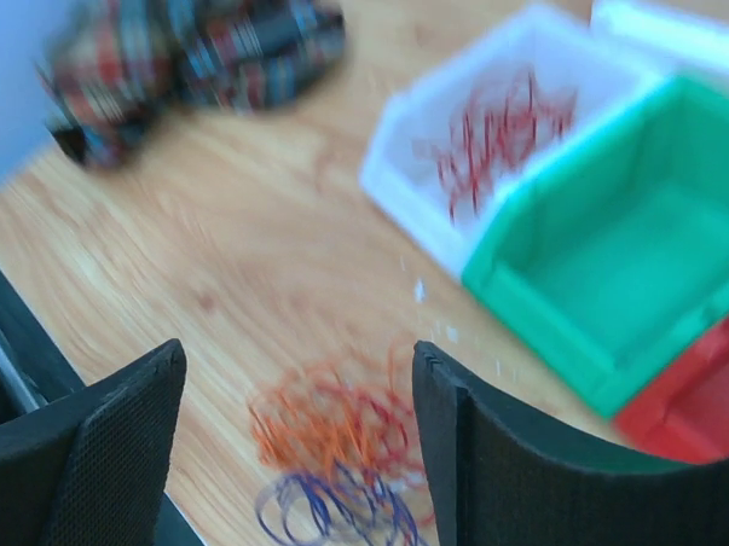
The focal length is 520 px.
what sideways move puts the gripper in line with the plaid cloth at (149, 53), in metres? 0.158m left.
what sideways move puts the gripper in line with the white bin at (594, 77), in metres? 0.198m right.
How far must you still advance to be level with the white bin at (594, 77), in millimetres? Something like 267mm.
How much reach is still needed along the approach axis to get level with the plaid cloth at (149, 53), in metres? Close to 0.404m.
